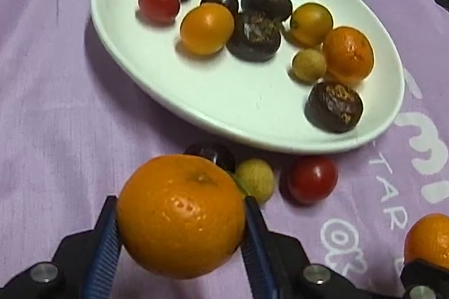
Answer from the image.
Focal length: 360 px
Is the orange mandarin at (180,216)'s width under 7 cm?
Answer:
yes
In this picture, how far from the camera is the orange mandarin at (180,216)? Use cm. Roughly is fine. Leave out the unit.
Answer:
10
